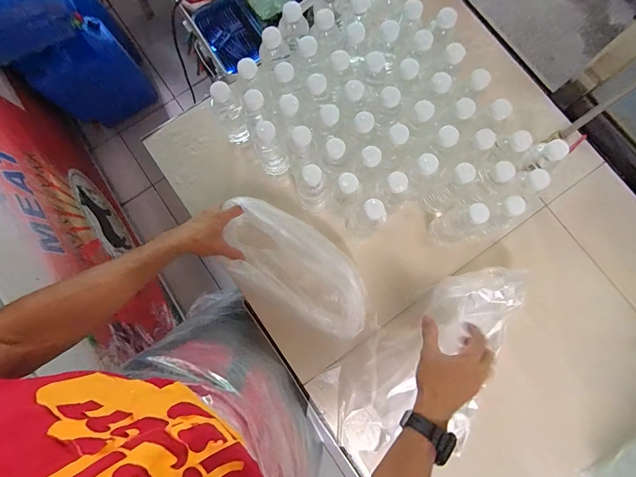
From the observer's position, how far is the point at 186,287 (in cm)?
126.4

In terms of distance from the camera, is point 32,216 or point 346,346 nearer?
point 346,346

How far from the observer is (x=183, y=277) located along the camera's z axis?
49.45 inches

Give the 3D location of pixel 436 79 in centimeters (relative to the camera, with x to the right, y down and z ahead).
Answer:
(19.6, -26.5, 57.0)

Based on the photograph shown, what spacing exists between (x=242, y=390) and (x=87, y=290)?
23.8 cm

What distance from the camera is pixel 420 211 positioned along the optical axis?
2.214 ft

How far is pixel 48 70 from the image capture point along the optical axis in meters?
1.192

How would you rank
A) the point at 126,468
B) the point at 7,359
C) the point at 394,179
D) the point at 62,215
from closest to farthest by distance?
the point at 126,468
the point at 7,359
the point at 394,179
the point at 62,215

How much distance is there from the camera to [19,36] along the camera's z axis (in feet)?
3.632

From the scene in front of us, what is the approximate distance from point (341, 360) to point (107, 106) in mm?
1466

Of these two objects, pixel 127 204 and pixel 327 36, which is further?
pixel 127 204

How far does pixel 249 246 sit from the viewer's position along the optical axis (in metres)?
0.655

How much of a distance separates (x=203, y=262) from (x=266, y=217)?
77.8 centimetres

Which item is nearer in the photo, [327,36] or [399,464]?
[399,464]

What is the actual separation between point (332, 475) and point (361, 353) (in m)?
0.235

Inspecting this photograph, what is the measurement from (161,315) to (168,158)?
26.90 inches

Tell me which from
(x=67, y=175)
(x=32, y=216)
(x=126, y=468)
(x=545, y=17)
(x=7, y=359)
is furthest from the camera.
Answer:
(x=545, y=17)

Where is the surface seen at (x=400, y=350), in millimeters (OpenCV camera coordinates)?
(154, 210, 641)

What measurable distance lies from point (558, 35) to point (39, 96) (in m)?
2.426

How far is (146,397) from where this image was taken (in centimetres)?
33.5

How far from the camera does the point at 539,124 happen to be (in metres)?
0.736

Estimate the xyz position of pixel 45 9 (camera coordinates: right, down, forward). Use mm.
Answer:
(-875, -735, 1100)

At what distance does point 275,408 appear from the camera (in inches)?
19.79
